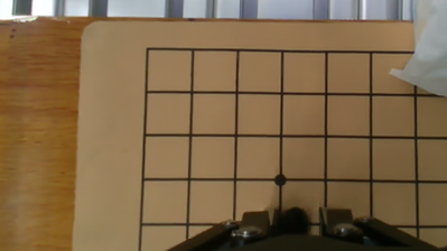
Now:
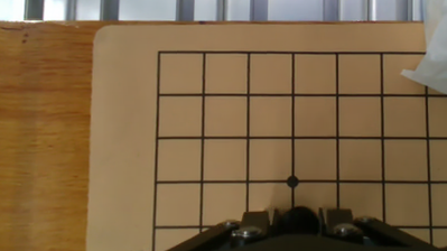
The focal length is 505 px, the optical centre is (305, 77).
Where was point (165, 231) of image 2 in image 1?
[151, 228]
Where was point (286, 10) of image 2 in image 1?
[276, 8]
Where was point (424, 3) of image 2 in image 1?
[413, 3]
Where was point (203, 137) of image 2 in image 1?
[191, 134]
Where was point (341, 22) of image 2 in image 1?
[331, 21]
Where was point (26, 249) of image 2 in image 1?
[12, 245]
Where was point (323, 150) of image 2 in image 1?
[311, 149]
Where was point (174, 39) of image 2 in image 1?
[162, 36]
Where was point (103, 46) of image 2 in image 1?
[91, 42]
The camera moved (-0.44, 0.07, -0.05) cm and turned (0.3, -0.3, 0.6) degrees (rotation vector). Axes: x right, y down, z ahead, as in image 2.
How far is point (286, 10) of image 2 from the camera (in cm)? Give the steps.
Match in image 1: (276, 8)
Lens distortion: small
Corrected for the turn = (276, 8) rotated by (-0.3, 0.3, -0.6) degrees = (278, 11)
Parallax in x = 278 - 286 = -8 px, too small to triangulate
Depth ~ 27.9 cm
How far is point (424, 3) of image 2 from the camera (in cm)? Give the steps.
Match in image 1: (413, 3)
Lens distortion: small
Corrected for the turn = (413, 3) rotated by (-0.3, 0.3, -0.6) degrees = (415, 4)
Parallax in x = 415 - 424 = -9 px, too small to triangulate
Depth ~ 27.4 cm
